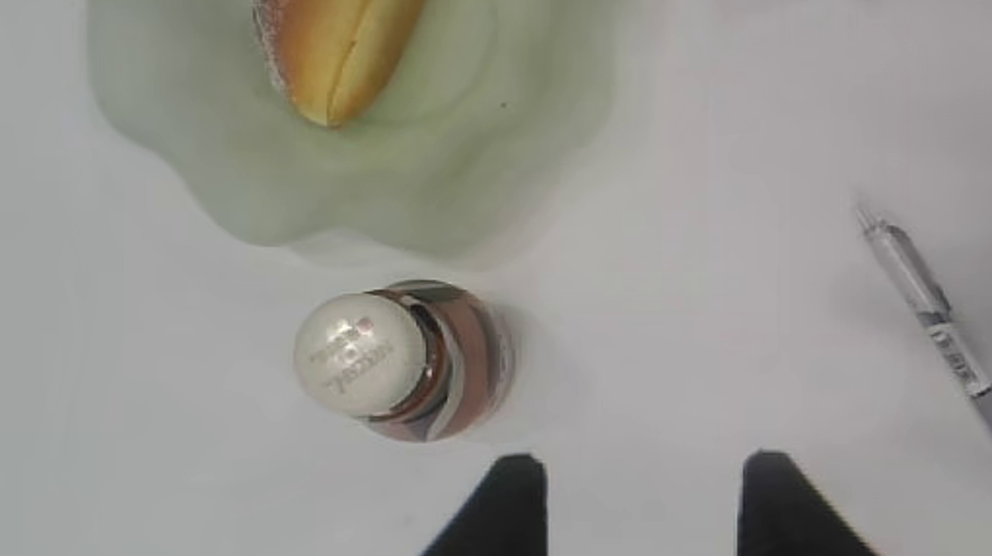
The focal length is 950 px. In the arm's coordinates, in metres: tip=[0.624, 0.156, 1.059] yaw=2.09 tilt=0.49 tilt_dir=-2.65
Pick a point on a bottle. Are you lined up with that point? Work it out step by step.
Bottle: pixel (413, 356)
Spot straight below the gripper: (619, 425)
Gap right in the image ≈ -0.056 m
Gap up in the image ≈ 0.024 m
Image right, in the arm's axes = (cos(yaw), sin(yaw)) = (cos(2.09), sin(2.09)) = (-0.496, 0.868)
Image up, in the arm's axes = (-sin(yaw), cos(yaw)) = (-0.868, -0.496)
Move = gap right * image right + gap up * image up = -0.056 * (-0.496, 0.868) + 0.024 * (-0.868, -0.496) = (0.007, -0.061) m
New position = tip + move = (0.624, 0.156) + (0.007, -0.061) = (0.631, 0.095) m
Distance to move = sqrt(0.007^2 + (-0.061)^2) = 0.061 m
Lined up (within 0.02 m)? 0.061 >= 0.02, so no
